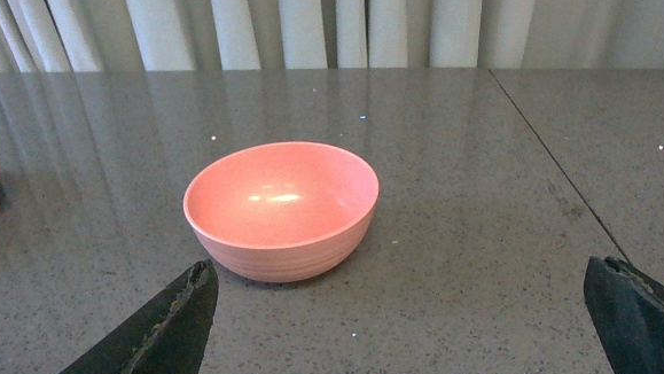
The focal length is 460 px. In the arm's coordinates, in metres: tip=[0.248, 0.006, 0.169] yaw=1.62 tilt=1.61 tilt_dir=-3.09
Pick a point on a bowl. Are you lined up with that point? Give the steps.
Bowl: pixel (282, 209)
Going straight down, the gripper lands: below the image
Error right in the image ≈ -0.072 m
Error up in the image ≈ 0.251 m
Image right, in the arm's axes = (cos(yaw), sin(yaw)) = (cos(1.62), sin(1.62)) = (-0.049, 0.999)
Image up, in the arm's axes = (-sin(yaw), cos(yaw)) = (-0.999, -0.049)
Move = error right × image right + error up × image up = -0.072 × (-0.049, 0.999) + 0.251 × (-0.999, -0.049) = (-0.247, -0.084) m
Goal = tip + move = (0.248, 0.006) + (-0.247, -0.084) = (0.001, -0.078) m
Distance to move = √((-0.247)² + (-0.084)²) = 0.261 m
Lined up (within 0.02 m)? 0.261 ≥ 0.02, so no
